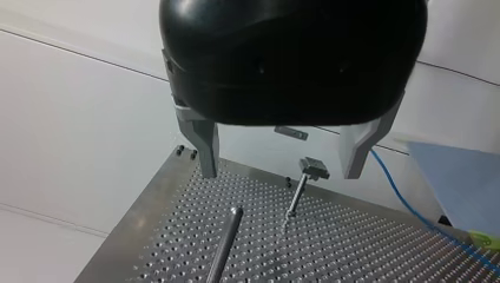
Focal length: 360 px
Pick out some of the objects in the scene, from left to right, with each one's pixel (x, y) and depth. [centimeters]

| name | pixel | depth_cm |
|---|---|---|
| metal rod | [234, 222] | 28.9 |
| metal rod | [291, 211] | 64.6 |
| metal clamp on post | [314, 169] | 57.1 |
| blue panel | [465, 183] | 106.1 |

